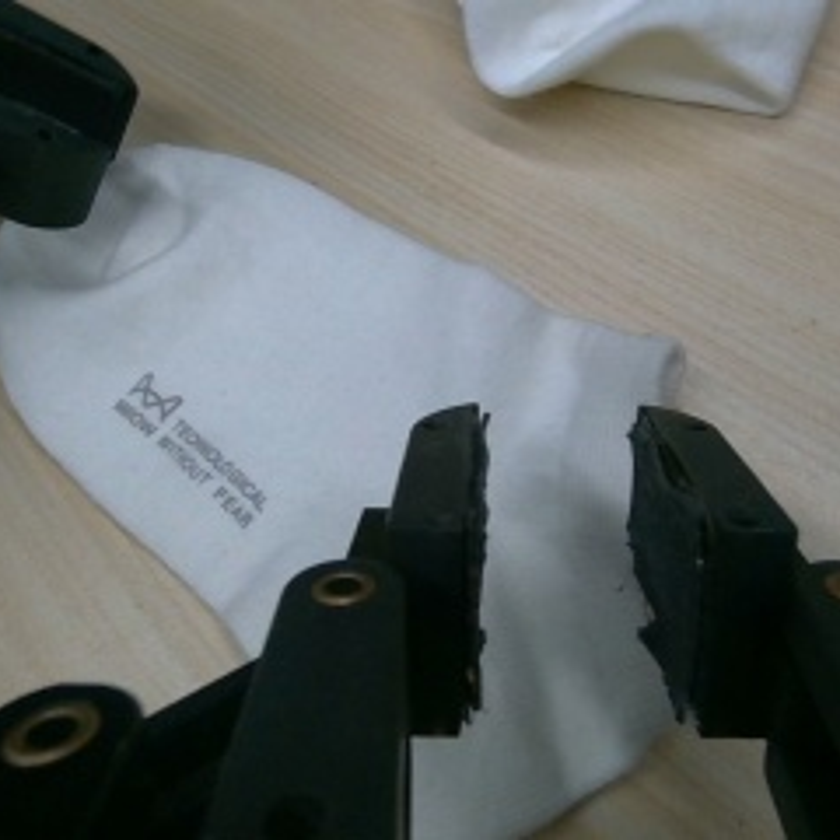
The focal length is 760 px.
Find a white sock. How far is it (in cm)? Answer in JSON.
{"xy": [232, 334], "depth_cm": 16.2}
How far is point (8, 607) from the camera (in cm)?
14.4
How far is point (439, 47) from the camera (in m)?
0.19
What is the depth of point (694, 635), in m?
0.07
